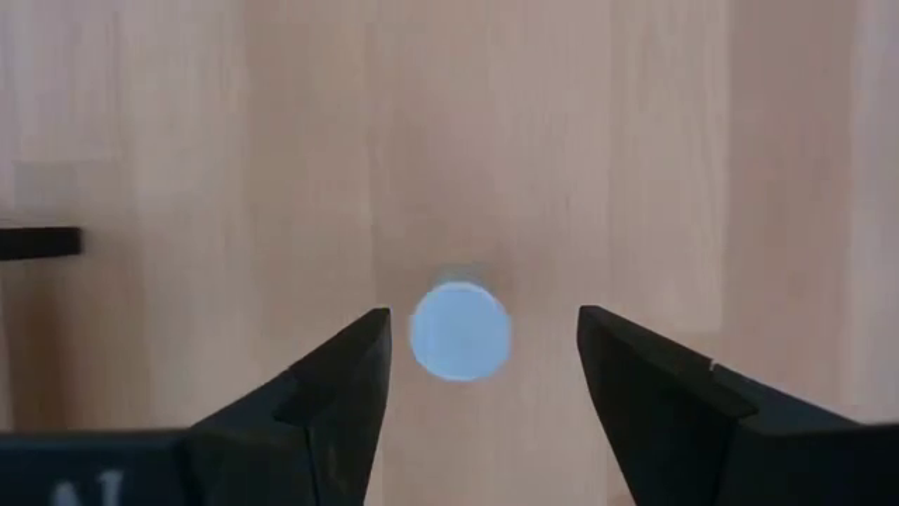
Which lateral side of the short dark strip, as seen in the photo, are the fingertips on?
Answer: right
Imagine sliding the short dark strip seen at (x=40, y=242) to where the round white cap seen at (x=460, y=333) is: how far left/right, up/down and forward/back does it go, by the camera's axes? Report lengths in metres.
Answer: right: 0.152 meters; down: 0.025 meters; back: 0.046 meters
